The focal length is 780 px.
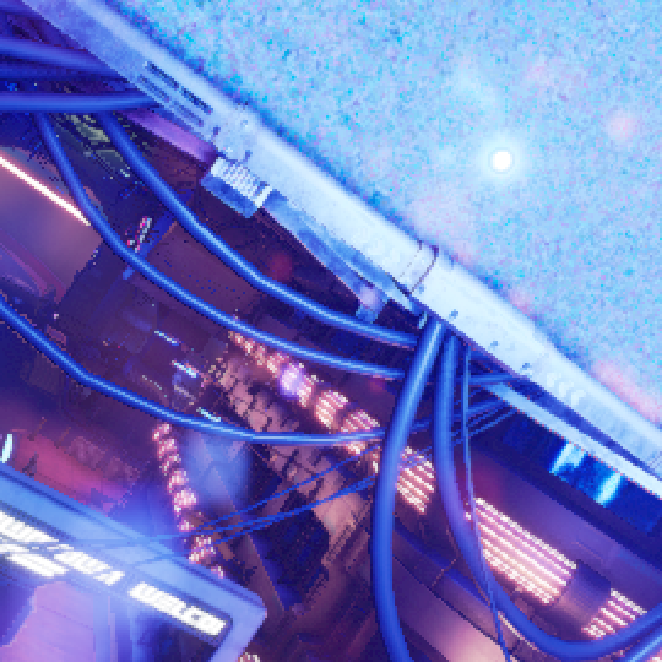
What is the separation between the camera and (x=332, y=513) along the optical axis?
52.6 feet

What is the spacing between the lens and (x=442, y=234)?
4.74 metres

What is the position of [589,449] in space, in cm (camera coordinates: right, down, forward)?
(237, 109, 716)

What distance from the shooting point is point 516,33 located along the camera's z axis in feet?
14.6

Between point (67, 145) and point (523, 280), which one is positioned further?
point (67, 145)

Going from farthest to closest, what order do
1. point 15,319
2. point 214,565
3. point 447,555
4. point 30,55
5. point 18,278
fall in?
point 18,278
point 214,565
point 447,555
point 15,319
point 30,55

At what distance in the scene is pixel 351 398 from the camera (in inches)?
704

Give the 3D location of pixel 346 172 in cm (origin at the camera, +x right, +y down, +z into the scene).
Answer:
(9, -91, 451)

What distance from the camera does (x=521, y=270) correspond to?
4.92 m

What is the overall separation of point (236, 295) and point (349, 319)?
3530cm

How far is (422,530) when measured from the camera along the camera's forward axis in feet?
44.0

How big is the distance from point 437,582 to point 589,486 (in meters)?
2.98

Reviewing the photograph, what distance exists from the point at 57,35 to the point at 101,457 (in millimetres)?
31147

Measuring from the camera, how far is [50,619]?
2109 centimetres

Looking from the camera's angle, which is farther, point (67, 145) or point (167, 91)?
point (67, 145)

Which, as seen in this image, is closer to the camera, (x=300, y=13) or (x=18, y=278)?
(x=300, y=13)

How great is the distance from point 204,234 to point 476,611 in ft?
28.7

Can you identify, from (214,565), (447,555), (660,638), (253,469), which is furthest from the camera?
(253,469)

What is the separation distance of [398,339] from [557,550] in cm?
661

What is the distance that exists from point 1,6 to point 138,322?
66132 mm

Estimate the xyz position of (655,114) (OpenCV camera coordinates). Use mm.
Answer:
(1981, -1322, 4773)

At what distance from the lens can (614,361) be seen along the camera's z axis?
5249 millimetres

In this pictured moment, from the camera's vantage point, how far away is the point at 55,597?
73.3 ft
